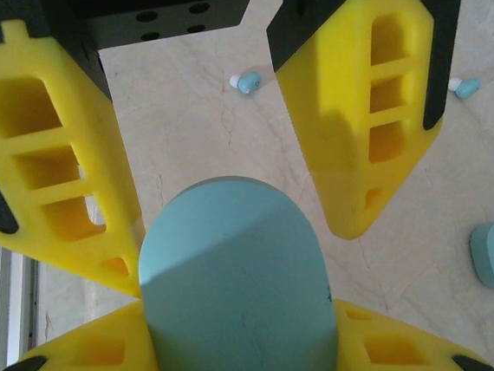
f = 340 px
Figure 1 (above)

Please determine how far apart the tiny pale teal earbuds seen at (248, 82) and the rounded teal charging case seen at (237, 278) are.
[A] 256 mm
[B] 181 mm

[A]

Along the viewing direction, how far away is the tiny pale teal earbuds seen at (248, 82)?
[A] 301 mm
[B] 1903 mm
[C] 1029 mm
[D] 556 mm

[A]

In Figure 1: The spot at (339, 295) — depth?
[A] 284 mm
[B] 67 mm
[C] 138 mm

[A]

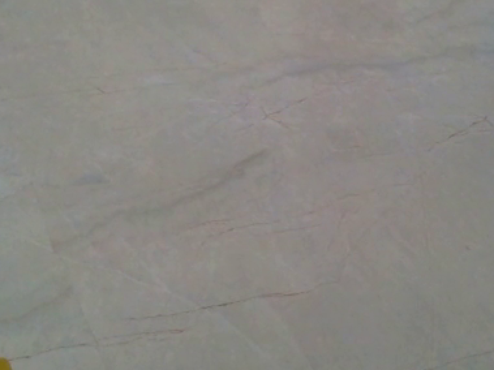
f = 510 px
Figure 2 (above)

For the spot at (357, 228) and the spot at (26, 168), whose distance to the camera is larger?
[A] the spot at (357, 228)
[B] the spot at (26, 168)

[B]

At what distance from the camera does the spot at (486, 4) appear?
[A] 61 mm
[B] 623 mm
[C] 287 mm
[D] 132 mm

[C]

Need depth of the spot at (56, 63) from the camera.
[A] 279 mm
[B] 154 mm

[A]

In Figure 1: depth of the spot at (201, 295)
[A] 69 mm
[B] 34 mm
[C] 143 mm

[A]

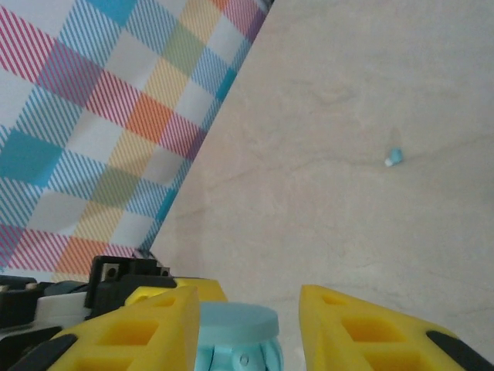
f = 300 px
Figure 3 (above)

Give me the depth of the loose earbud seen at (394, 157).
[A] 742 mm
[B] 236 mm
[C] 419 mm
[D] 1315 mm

[C]

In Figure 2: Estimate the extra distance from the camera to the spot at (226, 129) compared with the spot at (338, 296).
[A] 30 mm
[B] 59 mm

[B]

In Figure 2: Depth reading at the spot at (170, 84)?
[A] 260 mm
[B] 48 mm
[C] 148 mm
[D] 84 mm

[A]

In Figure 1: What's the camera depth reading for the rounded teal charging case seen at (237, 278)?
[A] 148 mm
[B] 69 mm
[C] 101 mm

[B]

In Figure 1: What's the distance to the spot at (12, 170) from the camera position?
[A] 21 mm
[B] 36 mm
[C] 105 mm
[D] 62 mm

[D]

